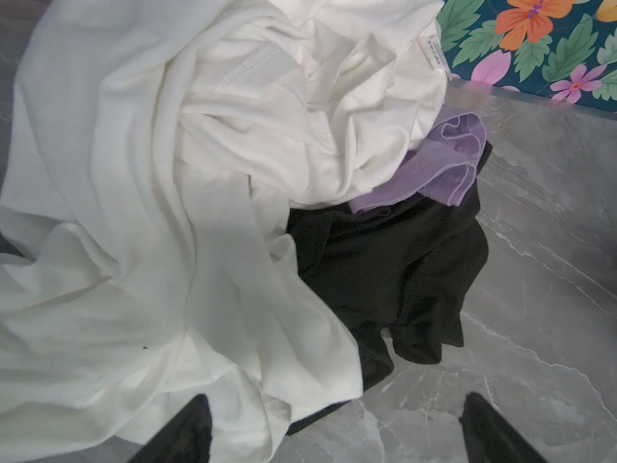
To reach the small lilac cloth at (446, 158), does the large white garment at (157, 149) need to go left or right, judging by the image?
right
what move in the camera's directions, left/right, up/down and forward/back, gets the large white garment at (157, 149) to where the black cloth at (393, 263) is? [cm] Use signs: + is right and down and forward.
(12.1, 5.5, 4.5)
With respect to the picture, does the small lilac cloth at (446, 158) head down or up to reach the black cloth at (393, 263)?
down
